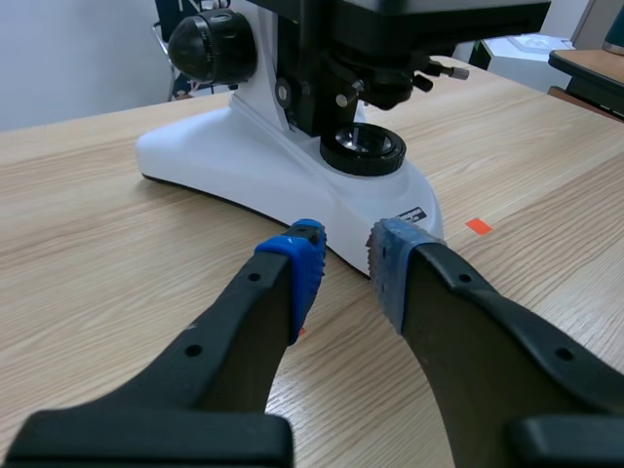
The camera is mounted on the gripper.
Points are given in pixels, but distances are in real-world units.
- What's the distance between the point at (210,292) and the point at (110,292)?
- Approximately 2.7 in.
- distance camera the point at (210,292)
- Approximately 10.8 in.
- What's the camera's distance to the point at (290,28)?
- Approximately 10.3 in.
